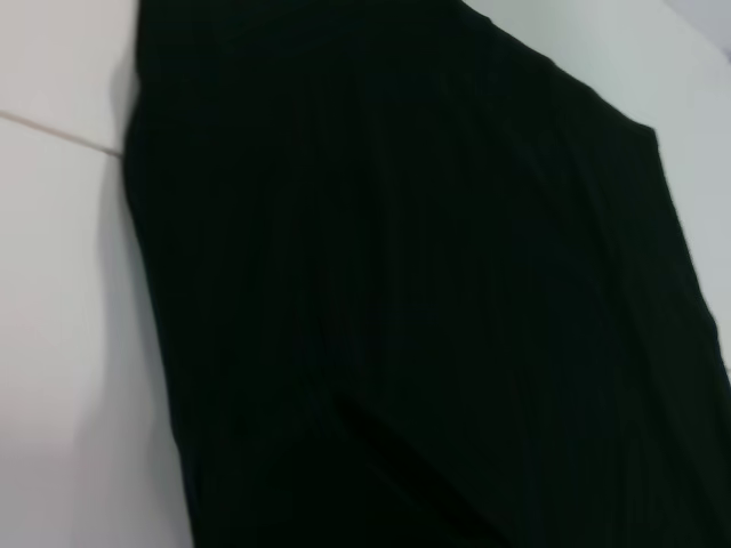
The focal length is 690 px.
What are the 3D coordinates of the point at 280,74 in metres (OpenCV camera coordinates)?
(-0.044, -0.115, 0.395)

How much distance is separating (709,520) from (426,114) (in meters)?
0.327

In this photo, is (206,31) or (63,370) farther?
(206,31)

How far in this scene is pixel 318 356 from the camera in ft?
1.045

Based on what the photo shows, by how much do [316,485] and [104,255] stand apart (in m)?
0.128

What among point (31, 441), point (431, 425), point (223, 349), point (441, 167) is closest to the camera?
point (31, 441)

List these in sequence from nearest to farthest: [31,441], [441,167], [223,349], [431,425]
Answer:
[31,441] < [223,349] < [431,425] < [441,167]

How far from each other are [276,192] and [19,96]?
0.394 ft

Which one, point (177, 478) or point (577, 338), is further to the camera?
point (577, 338)

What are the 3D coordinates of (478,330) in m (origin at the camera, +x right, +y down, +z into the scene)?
(0.070, 0.030, 0.403)

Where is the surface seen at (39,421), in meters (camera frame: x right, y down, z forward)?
(-0.108, 0.049, 0.239)

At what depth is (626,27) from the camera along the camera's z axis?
2.674 ft

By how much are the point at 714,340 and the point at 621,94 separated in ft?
0.901

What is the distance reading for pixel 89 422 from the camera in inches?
9.81

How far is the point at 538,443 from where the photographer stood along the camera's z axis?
1.289 ft

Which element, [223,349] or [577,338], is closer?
[223,349]

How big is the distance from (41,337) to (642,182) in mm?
547

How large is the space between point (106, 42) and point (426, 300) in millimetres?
207

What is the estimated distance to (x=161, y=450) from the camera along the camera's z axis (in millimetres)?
260

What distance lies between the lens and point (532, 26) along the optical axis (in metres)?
0.649

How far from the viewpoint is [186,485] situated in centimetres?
25.9

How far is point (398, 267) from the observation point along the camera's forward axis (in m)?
0.382

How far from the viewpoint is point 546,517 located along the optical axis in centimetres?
37.0
